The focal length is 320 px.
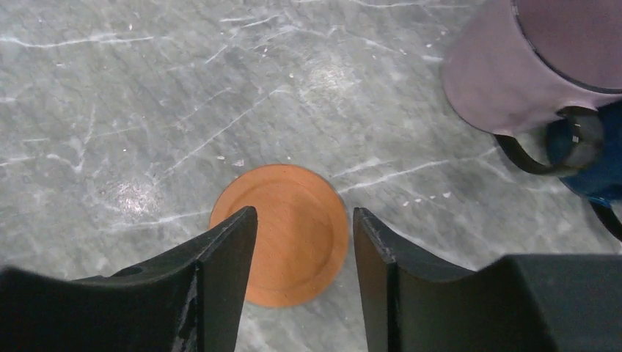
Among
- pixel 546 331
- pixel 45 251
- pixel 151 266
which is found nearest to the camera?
pixel 546 331

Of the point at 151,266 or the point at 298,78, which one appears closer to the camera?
the point at 151,266

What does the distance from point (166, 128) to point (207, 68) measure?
5.1 centimetres

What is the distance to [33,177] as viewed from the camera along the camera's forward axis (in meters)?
0.206

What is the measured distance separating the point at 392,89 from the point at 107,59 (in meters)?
0.202

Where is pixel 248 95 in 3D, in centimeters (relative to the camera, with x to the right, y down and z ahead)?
(-4.8, -5.5, 22.2)

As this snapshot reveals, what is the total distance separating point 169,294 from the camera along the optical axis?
2.52 inches

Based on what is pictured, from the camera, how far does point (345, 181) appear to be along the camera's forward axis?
21.8 cm

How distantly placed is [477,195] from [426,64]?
0.101 m

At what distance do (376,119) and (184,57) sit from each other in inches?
5.61

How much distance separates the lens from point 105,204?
20.6cm

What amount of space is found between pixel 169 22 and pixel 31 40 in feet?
0.308

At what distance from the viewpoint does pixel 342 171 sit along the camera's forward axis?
0.219 meters

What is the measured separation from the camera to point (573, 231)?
22.2 centimetres

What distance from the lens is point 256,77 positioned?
224 millimetres

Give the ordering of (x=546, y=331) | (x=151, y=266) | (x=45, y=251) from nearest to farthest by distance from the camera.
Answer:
(x=546, y=331), (x=151, y=266), (x=45, y=251)

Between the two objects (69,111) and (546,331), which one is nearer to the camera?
(546,331)

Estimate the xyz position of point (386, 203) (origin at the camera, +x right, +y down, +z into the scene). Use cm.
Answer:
(4.7, 2.0, 21.7)

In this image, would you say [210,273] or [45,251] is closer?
[210,273]

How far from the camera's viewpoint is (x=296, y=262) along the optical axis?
204mm

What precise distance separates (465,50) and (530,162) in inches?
3.00

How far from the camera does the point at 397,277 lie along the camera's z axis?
8.2 cm

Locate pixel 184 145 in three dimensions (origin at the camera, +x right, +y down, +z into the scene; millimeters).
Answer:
(-89, -20, 215)
